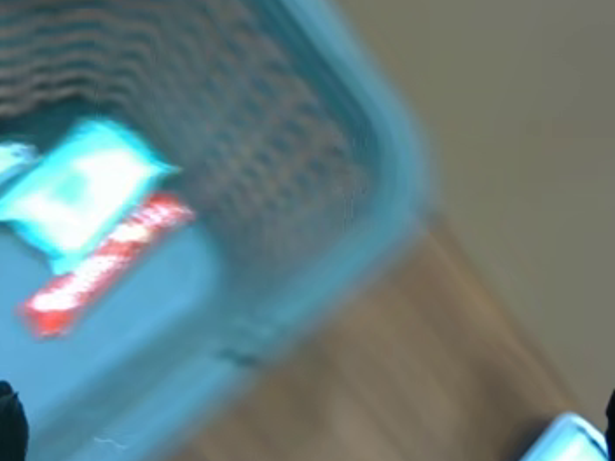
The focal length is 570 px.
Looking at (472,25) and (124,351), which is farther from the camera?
(472,25)

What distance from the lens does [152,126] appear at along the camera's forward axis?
482 millimetres

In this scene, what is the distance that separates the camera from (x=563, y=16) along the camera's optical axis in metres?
0.464

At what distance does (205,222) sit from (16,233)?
0.151 m

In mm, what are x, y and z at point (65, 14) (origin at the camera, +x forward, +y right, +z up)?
(405, -174, 155)

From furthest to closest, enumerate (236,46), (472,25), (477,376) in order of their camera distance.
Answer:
(477,376) > (472,25) > (236,46)

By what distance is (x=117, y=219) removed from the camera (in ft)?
1.584

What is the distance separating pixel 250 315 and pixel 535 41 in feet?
1.251

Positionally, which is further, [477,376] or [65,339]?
[477,376]

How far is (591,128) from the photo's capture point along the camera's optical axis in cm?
49.9

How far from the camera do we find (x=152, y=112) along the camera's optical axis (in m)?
0.471

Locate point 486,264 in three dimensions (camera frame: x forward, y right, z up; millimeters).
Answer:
(678, 215, -41)

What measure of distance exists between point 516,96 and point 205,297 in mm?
346

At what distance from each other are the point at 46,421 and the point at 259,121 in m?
0.268

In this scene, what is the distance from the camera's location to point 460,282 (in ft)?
2.274

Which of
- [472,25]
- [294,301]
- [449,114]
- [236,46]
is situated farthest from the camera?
[449,114]

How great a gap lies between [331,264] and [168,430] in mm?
108

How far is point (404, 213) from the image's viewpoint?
322 mm

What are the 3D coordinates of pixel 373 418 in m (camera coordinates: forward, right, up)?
(0.577, 0.066, -0.189)

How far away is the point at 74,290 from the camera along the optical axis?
1.495 feet

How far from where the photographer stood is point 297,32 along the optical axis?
0.330m

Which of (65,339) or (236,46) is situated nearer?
(236,46)

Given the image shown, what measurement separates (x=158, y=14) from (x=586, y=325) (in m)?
0.538
